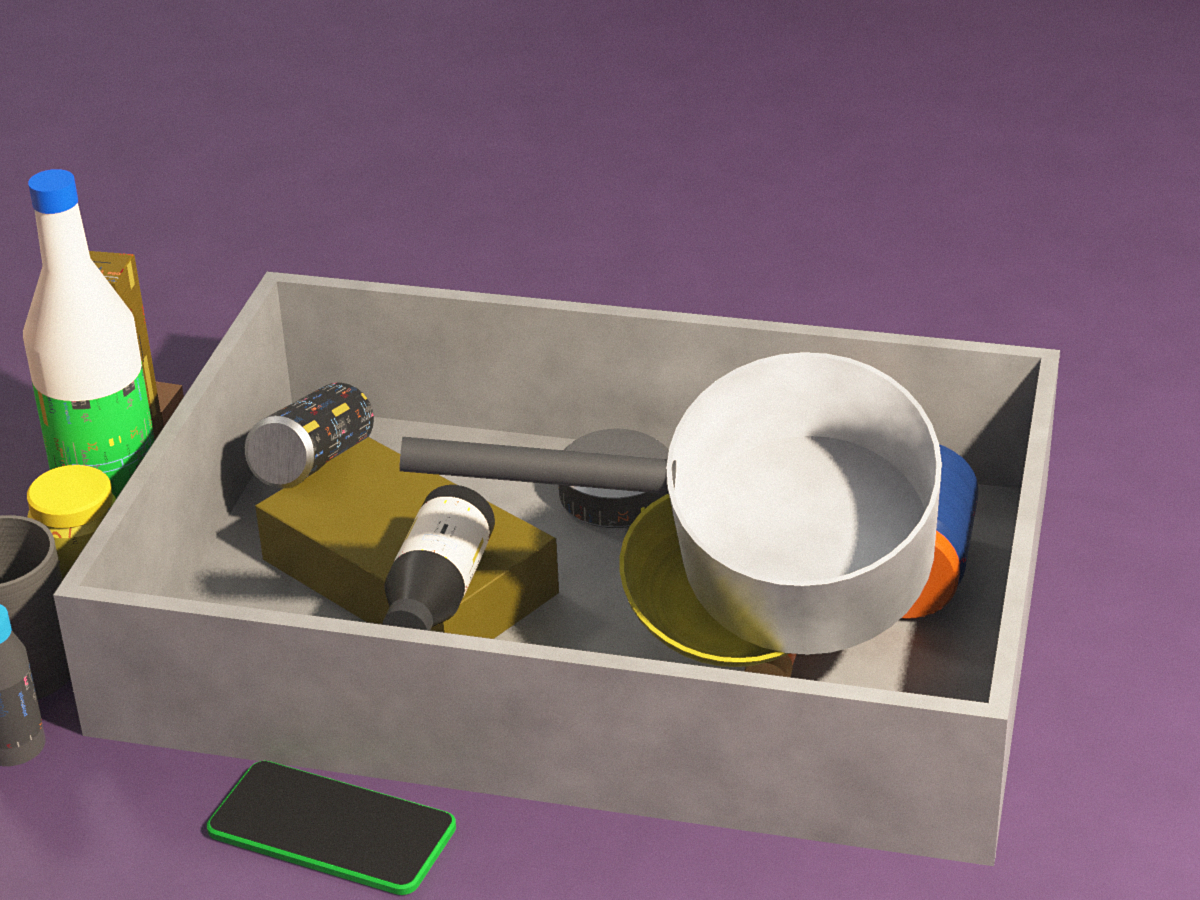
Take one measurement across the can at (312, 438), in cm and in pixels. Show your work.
True size ≈ 4.9 cm
Edges: (291, 404), (326, 462)
Size in pixels = sqrt((326 - 291)^2 + (462 - 404)^2) = 68 px
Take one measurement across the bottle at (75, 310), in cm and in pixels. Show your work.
True size ≈ 22.0 cm
Edges: (50, 170), (104, 473)
Size in pixels = sqrt((104 - 50)^2 + (473 - 170)^2) = 308 px
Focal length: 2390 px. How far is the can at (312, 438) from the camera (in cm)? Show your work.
Distance from the camera = focal length * true size / size in pixels = 2390 * 4.9 / 68 = 172.2 cm
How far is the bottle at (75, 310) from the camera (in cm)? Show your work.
Distance from the camera = focal length * true size / size in pixels = 2390 * 22.0 / 308 = 170.7 cm
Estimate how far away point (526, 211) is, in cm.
213.3
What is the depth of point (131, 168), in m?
2.22
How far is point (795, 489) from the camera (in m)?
1.58
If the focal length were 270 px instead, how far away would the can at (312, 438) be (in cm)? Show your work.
Distance from the camera = focal length * true size / size in pixels = 270 * 4.9 / 68 = 19.5 cm
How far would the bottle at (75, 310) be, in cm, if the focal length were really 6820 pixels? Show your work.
Distance from the camera = focal length * true size / size in pixels = 6820 * 22.0 / 308 = 487.1 cm
